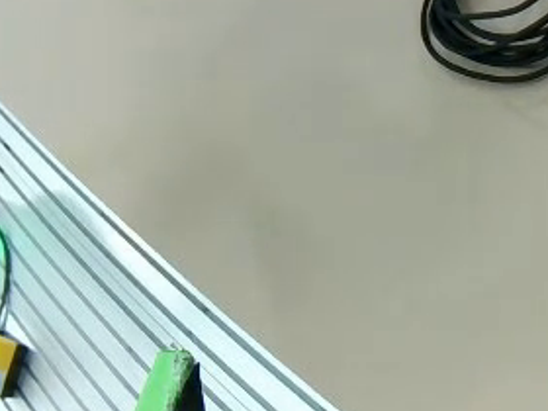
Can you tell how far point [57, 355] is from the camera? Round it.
81 cm
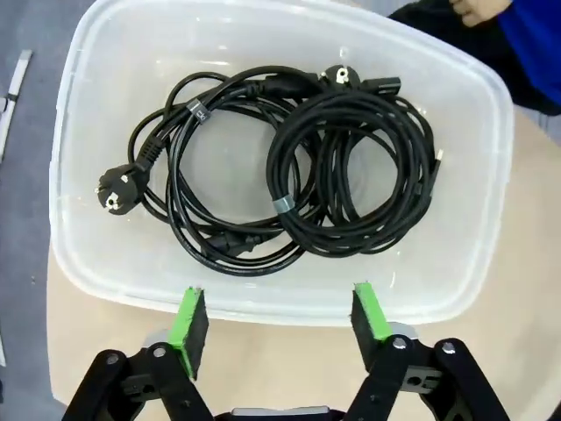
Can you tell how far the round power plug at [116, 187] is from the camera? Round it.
22 cm
